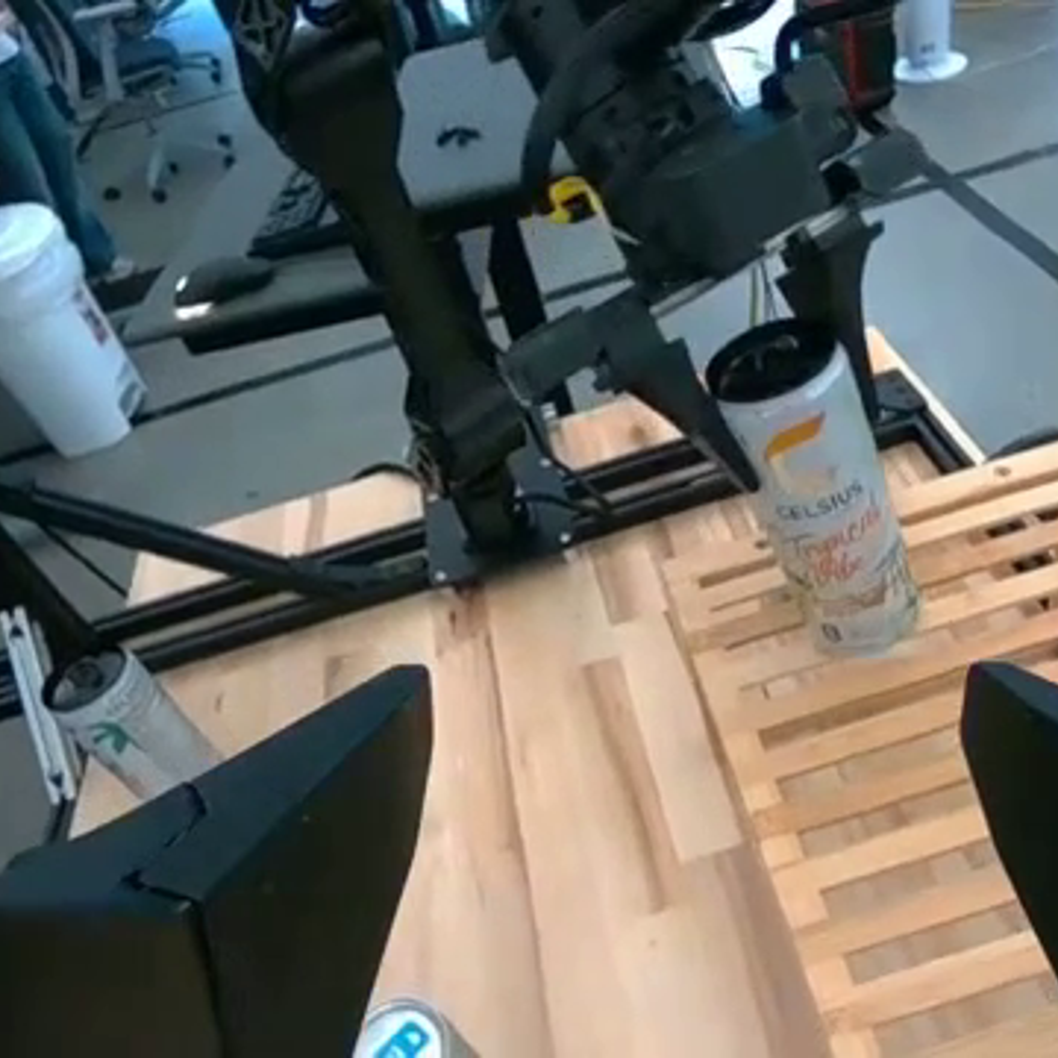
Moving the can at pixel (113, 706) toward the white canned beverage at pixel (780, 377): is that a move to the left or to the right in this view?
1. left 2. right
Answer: 2
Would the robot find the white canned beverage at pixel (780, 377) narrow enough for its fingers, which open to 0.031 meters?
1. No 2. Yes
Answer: 1
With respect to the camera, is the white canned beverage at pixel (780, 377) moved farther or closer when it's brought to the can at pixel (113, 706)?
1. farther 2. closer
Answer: 1
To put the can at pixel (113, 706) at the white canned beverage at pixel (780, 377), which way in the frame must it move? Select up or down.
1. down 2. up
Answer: 2
